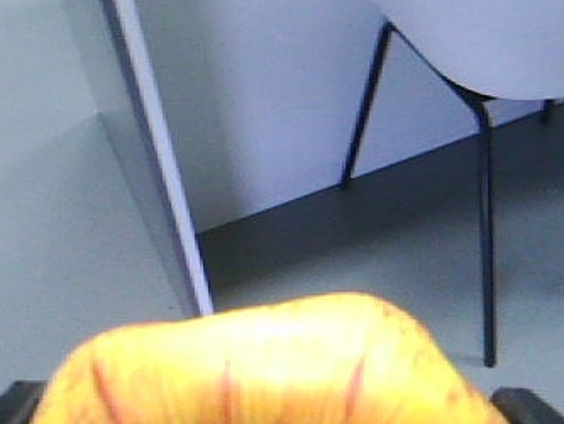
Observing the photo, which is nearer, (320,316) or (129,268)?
(320,316)

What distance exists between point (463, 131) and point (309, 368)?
67.60 inches

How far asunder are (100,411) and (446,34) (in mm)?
1077

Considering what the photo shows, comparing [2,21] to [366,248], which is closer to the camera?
[366,248]

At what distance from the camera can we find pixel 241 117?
149.2cm

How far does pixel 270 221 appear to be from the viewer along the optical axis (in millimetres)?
1674

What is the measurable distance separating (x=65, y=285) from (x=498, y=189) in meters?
0.878

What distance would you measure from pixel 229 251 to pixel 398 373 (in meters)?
1.539

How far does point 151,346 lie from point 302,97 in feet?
4.692

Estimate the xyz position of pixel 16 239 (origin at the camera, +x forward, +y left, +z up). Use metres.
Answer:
(1.697, 0.540, -0.057)

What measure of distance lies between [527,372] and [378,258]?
344 mm

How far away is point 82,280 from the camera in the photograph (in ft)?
5.259

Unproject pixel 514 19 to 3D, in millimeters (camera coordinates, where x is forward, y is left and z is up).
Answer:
(1021, -279, 232)

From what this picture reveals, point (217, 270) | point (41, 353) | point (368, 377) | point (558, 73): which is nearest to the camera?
point (368, 377)

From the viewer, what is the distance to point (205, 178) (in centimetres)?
156.5

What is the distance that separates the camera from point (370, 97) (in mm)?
1540

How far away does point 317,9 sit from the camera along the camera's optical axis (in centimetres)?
138.8

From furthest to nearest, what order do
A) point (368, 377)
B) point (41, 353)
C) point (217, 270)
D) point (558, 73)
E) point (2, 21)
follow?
point (2, 21)
point (217, 270)
point (41, 353)
point (558, 73)
point (368, 377)

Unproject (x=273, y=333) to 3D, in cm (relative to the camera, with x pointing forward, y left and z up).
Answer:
(9.8, 0.1, -1.4)

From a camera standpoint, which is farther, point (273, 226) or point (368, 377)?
point (273, 226)

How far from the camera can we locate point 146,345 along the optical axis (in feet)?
0.336

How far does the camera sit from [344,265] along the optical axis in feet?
5.177

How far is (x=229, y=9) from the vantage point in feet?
4.346
